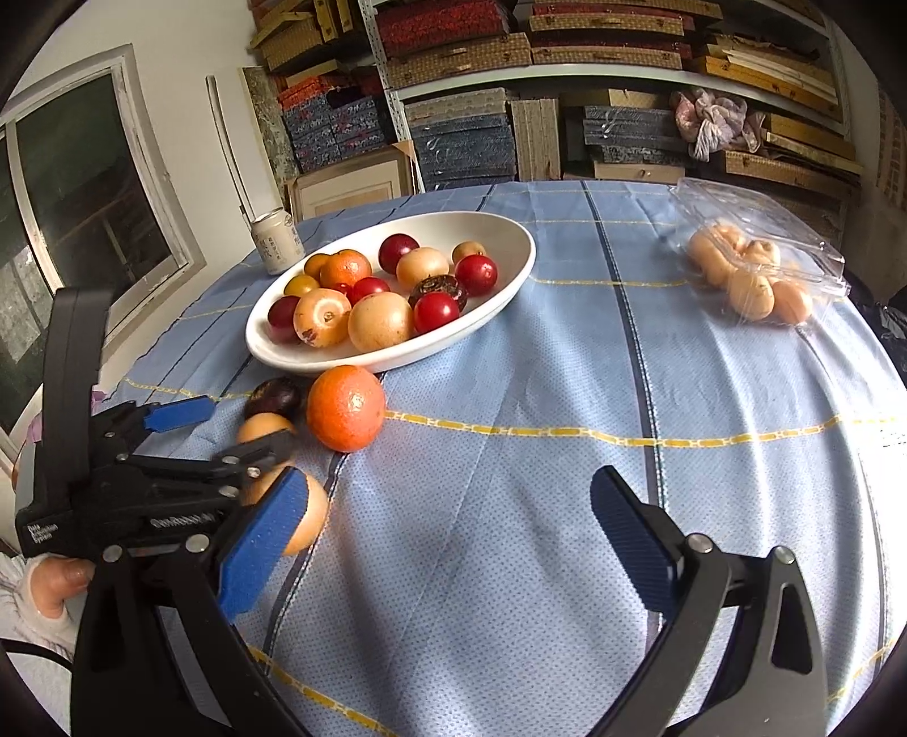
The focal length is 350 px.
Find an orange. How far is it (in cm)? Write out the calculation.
Location: (346, 414)
Endpoints: (339, 451), (352, 366)
Size in pixels = √((352 − 339)² + (451 − 366)²) = 86 px
Actual size ≈ 4.5 cm
Depth = focal length × actual size / size in pixels = 350 × 4.5 / 86 = 18.3 cm
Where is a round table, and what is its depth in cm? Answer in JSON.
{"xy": [567, 368], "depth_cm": 20.1}
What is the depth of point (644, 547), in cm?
7.0
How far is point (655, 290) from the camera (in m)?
0.245
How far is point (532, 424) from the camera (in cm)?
17.8
